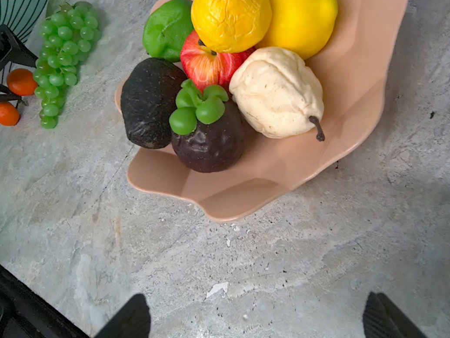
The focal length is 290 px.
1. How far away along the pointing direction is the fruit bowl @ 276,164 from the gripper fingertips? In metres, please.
About 0.131 metres along the axis.
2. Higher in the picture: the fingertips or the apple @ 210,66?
The apple @ 210,66 is higher in the picture.
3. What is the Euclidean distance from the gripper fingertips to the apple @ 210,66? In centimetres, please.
approx 18.1 centimetres
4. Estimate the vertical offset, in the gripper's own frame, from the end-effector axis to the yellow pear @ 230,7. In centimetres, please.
Move the gripper 7.4 centimetres up.
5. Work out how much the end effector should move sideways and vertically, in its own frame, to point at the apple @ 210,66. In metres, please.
Move the gripper 0.033 metres left and 0.031 metres up.
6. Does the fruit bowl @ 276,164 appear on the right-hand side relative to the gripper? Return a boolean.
true
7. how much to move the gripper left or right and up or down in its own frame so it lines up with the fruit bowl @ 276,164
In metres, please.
You'd move 0.019 metres right and 0.028 metres down.
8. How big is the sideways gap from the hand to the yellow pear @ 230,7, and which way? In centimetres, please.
For the yellow pear @ 230,7: 1.4 centimetres left.
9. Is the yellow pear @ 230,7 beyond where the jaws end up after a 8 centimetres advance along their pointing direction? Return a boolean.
true
